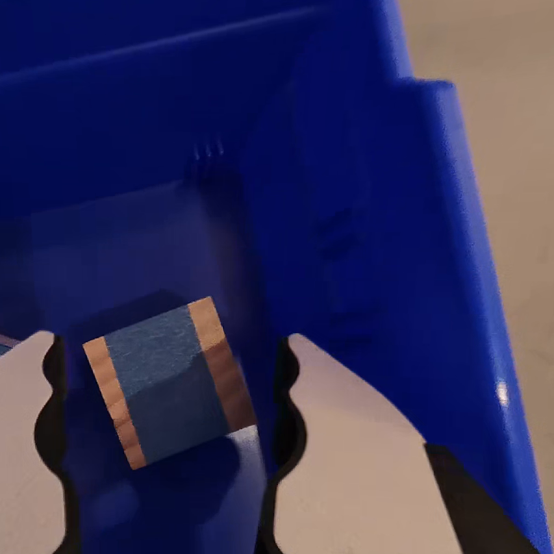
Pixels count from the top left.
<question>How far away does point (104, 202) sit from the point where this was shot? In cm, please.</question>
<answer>18.3</answer>
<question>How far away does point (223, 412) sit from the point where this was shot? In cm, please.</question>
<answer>14.3</answer>
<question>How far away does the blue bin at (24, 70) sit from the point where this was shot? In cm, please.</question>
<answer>10.8</answer>
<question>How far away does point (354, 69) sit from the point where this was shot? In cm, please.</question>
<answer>11.9</answer>
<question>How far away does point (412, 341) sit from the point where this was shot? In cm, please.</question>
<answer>11.4</answer>
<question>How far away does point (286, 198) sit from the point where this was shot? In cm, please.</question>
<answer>16.0</answer>
